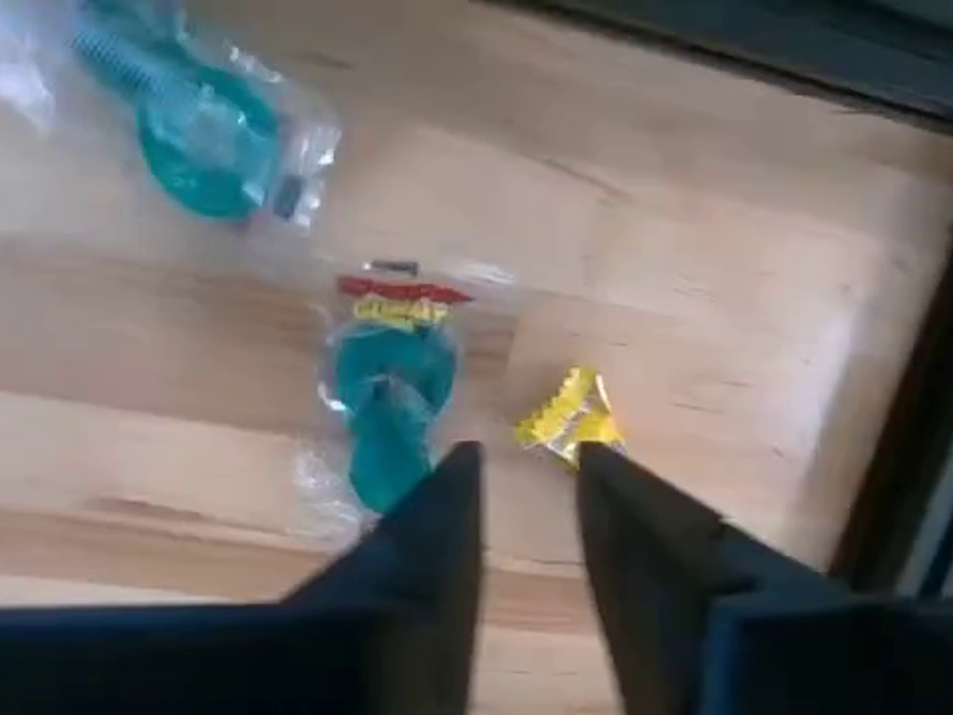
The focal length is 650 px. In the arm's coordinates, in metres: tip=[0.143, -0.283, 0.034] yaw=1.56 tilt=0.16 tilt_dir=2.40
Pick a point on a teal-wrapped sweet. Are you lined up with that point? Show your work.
Teal-wrapped sweet: pixel (384, 394)
Spot straight below the gripper: (510, 397)
Gap right in the image ≈ -0.028 m
Gap up in the image ≈ 0.008 m
Image right, in the arm's axes = (cos(yaw), sin(yaw)) = (cos(1.56), sin(1.56)) = (0.011, 1.000)
Image up, in the arm's axes = (-sin(yaw), cos(yaw)) = (-1.000, 0.011)
Move = gap right · image right + gap up · image up = -0.028 · (0.011, 1.000) + 0.008 · (-1.000, 0.011) = (-0.008, -0.028) m
Goal = tip + move = (0.143, -0.283) + (-0.008, -0.028) = (0.135, -0.311) m
Distance to move = √((-0.008)² + (-0.028)²) = 0.029 m
Lined up (within 0.02 m)? 0.029 ≥ 0.02, so no
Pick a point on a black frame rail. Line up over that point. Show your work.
Black frame rail: pixel (946, 378)
Spot straight below the gripper: (510, 397)
Gap right in the image ≈ 0.105 m
Gap up in the image ≈ 0.003 m
Image right, in the arm's axes = (cos(yaw), sin(yaw)) = (cos(1.56), sin(1.56)) = (0.011, 1.000)
Image up, in the arm's axes = (-sin(yaw), cos(yaw)) = (-1.000, 0.011)
Move = gap right · image right + gap up · image up = 0.105 · (0.011, 1.000) + 0.003 · (-1.000, 0.011) = (-0.002, 0.105) m
Goal = tip + move = (0.143, -0.283) + (-0.002, 0.105) = (0.141, -0.178) m
Distance to move = √((-0.002)² + 0.105²) = 0.105 m
Lined up already (within 0.02 m)? 0.105 ≥ 0.02, so no
